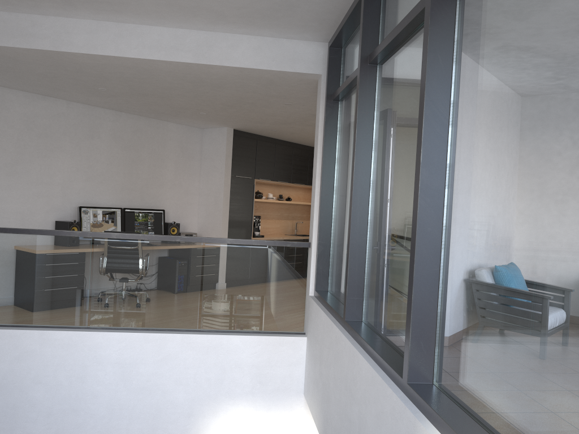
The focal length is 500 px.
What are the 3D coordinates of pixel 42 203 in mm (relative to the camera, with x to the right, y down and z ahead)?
(-3237, -182, 6576)

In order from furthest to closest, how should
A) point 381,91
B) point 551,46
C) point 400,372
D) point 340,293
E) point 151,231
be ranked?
1. point 151,231
2. point 340,293
3. point 381,91
4. point 400,372
5. point 551,46

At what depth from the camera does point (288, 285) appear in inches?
191

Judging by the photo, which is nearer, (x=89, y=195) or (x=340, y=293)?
(x=340, y=293)

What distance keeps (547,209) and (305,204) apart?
9176mm

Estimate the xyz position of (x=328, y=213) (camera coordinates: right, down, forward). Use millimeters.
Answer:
(370, -29, 4719)

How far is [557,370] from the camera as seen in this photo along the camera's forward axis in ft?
4.77

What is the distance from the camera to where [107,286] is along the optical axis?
183 inches

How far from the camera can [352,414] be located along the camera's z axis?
3.01 m

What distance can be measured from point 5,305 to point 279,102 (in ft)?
11.9

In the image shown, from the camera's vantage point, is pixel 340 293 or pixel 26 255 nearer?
pixel 340 293

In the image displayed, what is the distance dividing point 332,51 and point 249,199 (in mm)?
4450

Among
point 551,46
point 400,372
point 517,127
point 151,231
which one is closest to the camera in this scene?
point 551,46

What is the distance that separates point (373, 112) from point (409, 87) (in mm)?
675

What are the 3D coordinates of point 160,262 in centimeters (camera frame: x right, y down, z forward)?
(-121, 43, 471)

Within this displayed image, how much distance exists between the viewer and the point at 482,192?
1.94 m

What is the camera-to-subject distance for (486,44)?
1.97 m

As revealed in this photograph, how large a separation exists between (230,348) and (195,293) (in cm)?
62

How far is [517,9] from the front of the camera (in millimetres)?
1763

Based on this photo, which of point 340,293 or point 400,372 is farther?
point 340,293

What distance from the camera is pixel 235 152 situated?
8483 millimetres

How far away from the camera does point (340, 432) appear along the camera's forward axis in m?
3.27

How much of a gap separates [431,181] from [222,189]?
6319 mm
